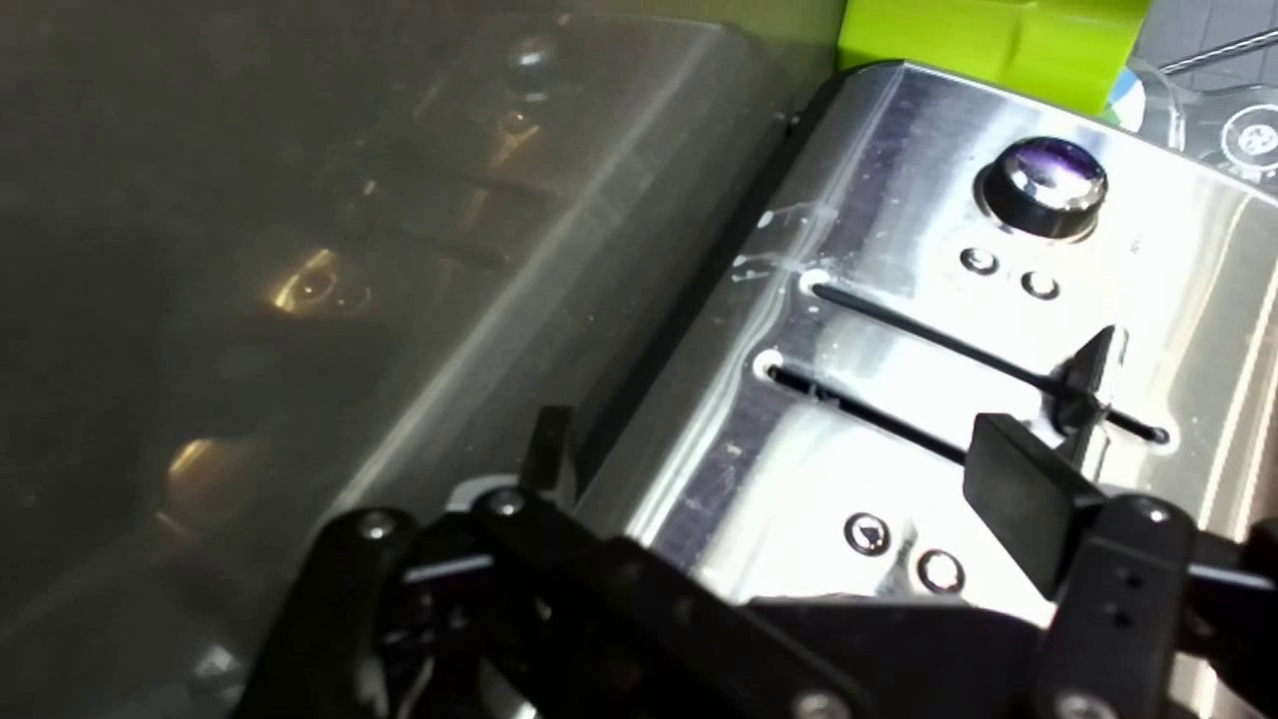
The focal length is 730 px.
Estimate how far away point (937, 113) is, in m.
0.273
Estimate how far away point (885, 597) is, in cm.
18.2
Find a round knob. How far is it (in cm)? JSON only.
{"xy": [1044, 186], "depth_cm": 23.7}
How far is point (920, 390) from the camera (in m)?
0.213
